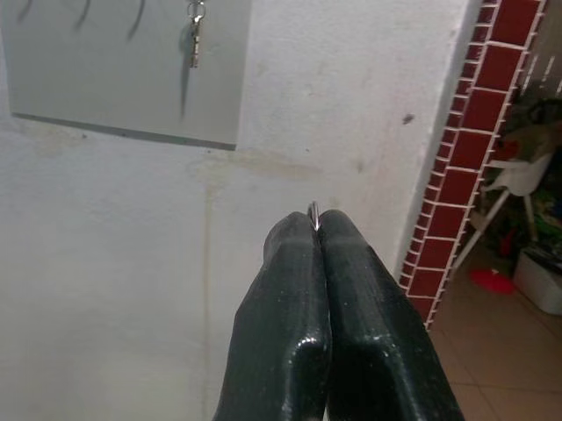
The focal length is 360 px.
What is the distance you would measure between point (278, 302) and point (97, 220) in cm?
53.2

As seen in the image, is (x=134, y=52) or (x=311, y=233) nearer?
(x=311, y=233)

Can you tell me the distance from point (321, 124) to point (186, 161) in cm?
19.0

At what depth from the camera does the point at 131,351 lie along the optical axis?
60.6cm

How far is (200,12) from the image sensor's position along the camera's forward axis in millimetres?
419

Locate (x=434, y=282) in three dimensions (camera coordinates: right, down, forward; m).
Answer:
(0.232, 0.115, 0.532)

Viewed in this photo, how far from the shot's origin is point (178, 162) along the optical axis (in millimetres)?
489

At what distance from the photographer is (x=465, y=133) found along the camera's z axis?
0.46 metres

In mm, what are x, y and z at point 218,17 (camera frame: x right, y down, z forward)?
(-72, -223, 421)

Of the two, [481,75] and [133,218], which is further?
[133,218]

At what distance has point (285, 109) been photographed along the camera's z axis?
46.7 cm

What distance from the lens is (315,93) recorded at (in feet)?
1.52

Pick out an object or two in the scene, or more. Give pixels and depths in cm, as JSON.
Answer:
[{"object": "grey board", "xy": [104, 70], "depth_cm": 44.3}, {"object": "white wall", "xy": [290, 113], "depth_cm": 47.0}]

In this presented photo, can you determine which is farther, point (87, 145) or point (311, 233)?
point (87, 145)

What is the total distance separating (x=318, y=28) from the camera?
1.429 ft

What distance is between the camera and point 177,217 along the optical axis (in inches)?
20.45

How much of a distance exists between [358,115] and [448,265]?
0.26 meters

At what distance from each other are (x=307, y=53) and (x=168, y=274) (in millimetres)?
379
